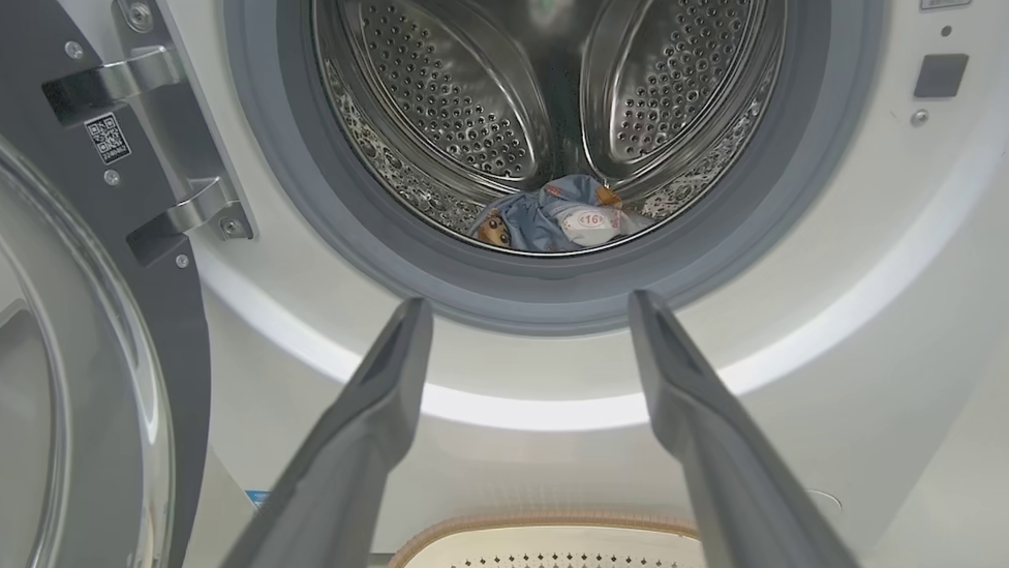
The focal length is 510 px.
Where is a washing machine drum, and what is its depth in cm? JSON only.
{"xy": [522, 20], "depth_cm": 56.3}
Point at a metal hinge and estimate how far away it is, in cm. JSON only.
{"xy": [150, 82], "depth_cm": 24.1}
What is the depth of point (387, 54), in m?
0.593
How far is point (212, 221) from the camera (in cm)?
30.5
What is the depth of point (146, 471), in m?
0.167
